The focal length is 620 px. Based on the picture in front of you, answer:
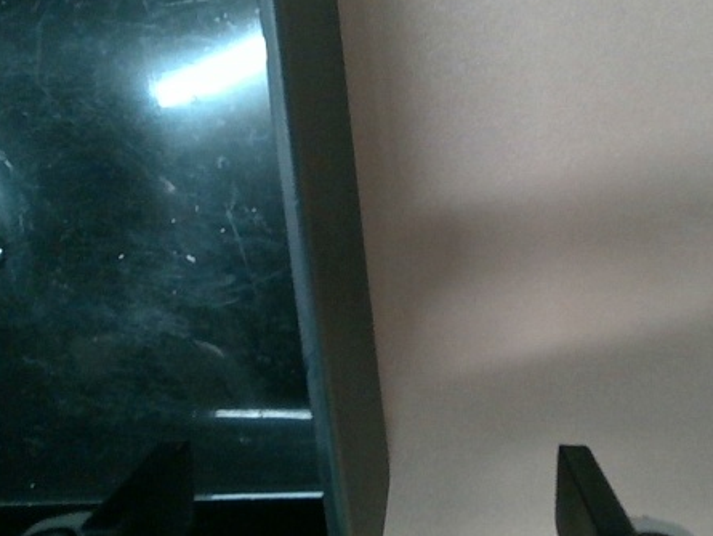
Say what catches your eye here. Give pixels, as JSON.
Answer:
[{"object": "box wall", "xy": [314, 167]}]

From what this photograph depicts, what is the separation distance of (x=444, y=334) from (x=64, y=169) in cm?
16.4

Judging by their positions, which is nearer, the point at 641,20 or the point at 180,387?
the point at 641,20

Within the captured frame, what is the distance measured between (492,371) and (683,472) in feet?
0.28

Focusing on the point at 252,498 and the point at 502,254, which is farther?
the point at 252,498

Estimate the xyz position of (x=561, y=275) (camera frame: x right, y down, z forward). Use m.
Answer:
(0.077, 0.003, 0.227)

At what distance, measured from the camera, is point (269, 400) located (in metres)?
0.26

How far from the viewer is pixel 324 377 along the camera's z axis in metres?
0.14

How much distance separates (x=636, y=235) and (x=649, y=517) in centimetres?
11.4

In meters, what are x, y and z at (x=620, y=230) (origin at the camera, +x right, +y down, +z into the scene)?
(0.097, -0.014, 0.219)

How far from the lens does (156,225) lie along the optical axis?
0.25 metres

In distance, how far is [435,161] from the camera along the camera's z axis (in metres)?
0.23

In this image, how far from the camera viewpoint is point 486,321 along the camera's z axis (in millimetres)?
237

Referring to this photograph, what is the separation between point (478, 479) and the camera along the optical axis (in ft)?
0.82

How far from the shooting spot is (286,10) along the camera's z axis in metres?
0.13

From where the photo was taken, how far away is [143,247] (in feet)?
0.84

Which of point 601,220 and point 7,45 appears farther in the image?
point 7,45

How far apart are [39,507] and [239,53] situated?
0.22 m
